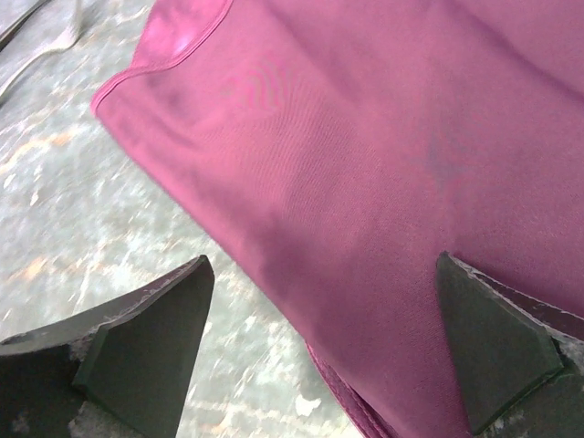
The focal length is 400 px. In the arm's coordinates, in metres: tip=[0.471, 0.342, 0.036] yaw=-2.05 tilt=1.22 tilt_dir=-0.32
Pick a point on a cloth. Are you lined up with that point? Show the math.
Cloth: pixel (368, 134)
Spot straight below the gripper: (347, 274)
Offset right in the picture ≈ 0.013 m
Offset up in the picture ≈ 0.062 m
Picture right, in the arm's axes = (cos(yaw), sin(yaw)) = (cos(-2.05), sin(-2.05)) = (-0.461, -0.887)
Picture up, in the arm's axes = (-sin(yaw), cos(yaw)) = (0.887, -0.461)
Move = offset right × picture right + offset up × picture up = 0.013 × (-0.461, -0.887) + 0.062 × (0.887, -0.461) = (0.049, -0.040) m
Goal = tip + move = (0.471, 0.342) + (0.049, -0.040) = (0.520, 0.302) m
Distance to move = √(0.049² + (-0.040)²) = 0.063 m
Lined up (within 0.02 m)? 0.063 ≥ 0.02, so no
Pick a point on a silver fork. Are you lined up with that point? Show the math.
Silver fork: pixel (67, 38)
Spot straight below the gripper: (347, 274)
Offset right in the picture ≈ -0.251 m
Offset up in the picture ≈ 0.218 m
Picture right, in the arm's axes = (cos(yaw), sin(yaw)) = (cos(-2.05), sin(-2.05)) = (-0.461, -0.887)
Picture up, in the arm's axes = (-sin(yaw), cos(yaw)) = (0.887, -0.461)
Move = offset right × picture right + offset up × picture up = -0.251 × (-0.461, -0.887) + 0.218 × (0.887, -0.461) = (0.309, 0.122) m
Goal = tip + move = (0.471, 0.342) + (0.309, 0.122) = (0.780, 0.464) m
Distance to move = √(0.309² + 0.122²) = 0.332 m
Lined up (within 0.02 m)? 0.332 ≥ 0.02, so no
